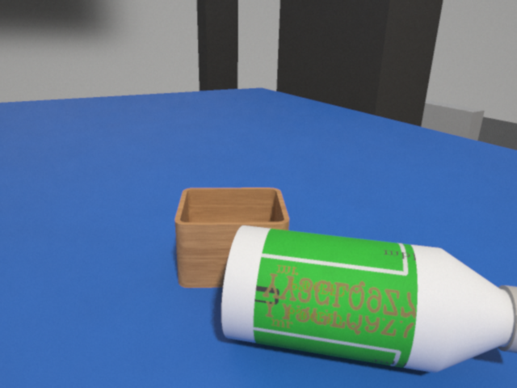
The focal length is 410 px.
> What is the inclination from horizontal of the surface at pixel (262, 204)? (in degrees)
90
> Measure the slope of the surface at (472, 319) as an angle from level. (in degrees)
66
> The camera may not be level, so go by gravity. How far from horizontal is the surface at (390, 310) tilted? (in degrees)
64
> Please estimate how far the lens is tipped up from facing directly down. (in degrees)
68
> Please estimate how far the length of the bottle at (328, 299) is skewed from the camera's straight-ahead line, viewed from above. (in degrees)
79
